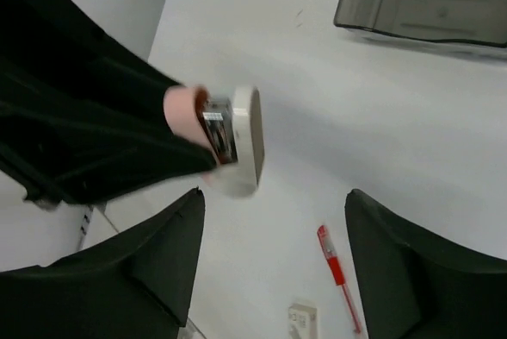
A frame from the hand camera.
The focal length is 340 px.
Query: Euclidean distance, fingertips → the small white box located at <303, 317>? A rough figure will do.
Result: It measures 0.31 m.
